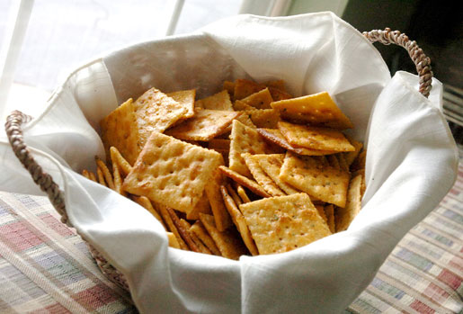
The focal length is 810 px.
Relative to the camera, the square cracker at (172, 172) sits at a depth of 59.3 centimeters.
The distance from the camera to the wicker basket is 48.5 centimeters.
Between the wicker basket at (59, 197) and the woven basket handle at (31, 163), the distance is 2.7 centimeters.
